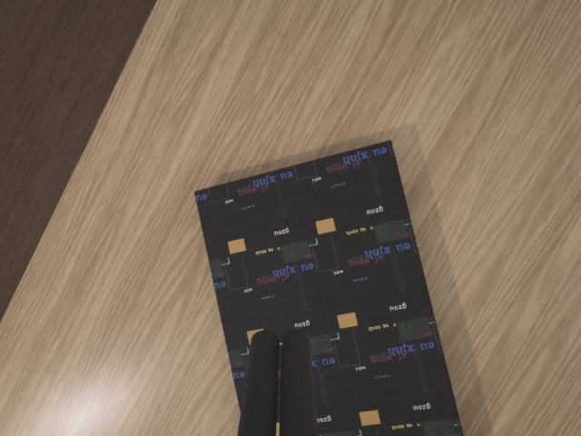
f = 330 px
Estimate depth: the book at (333,288). Measure in centimetres. No need to be exact.
=> 24 centimetres
Estimate depth: the spot at pixel (227,432). Measure in centimetres. No need to be exact.
=> 27 centimetres
Estimate depth: the spot at pixel (67,63). Measure in centimetres. No need to be exact.
=> 100 centimetres
Estimate depth: the spot at pixel (430,239). Measure in centimetres. No need to be exact.
=> 24 centimetres
